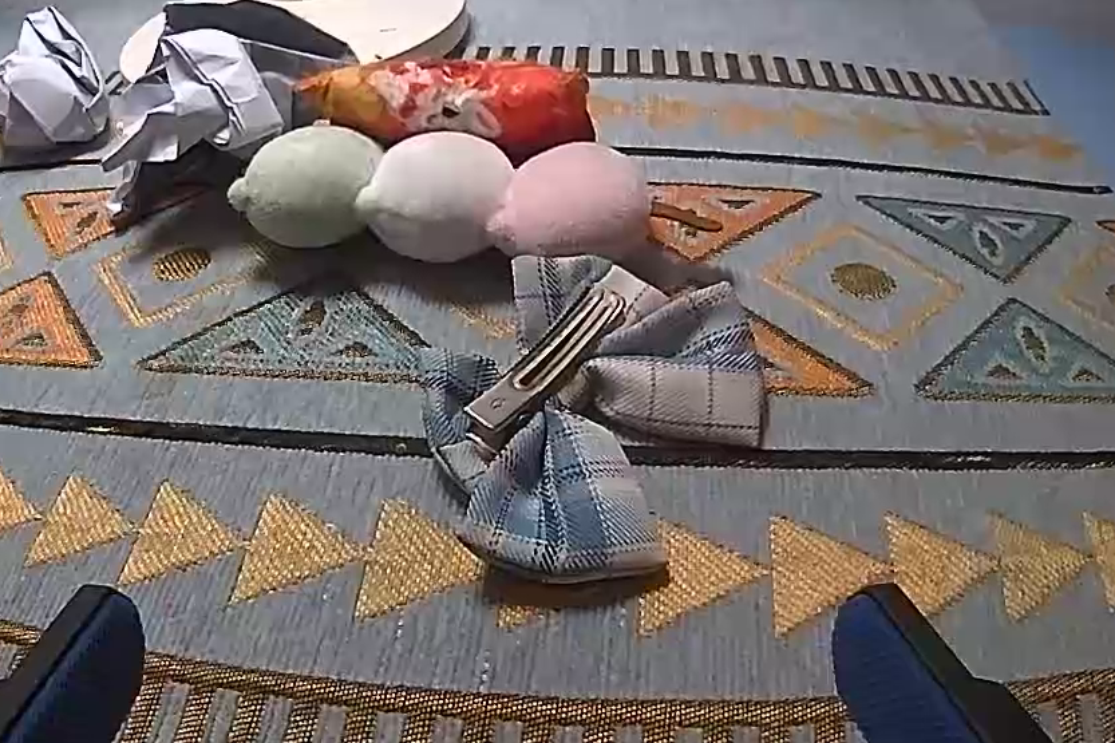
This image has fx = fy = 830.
If someone viewed this photo upside down, would the three-ball plush look higher than the plaid bow hair clip to them?

no

If the photo is rotated 90 degrees clockwise, which ends up farther right: the plaid bow hair clip or the red patterned pouch?

the red patterned pouch

